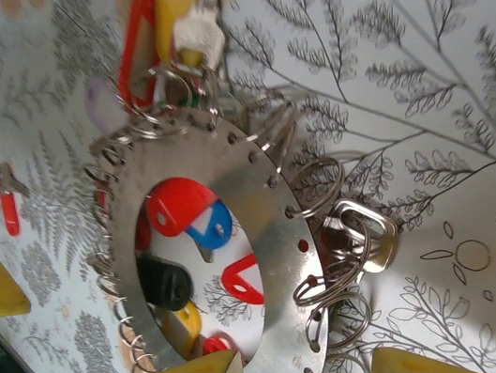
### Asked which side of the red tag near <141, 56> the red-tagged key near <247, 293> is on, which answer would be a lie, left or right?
left

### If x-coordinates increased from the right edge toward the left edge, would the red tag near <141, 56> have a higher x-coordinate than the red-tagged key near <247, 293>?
yes

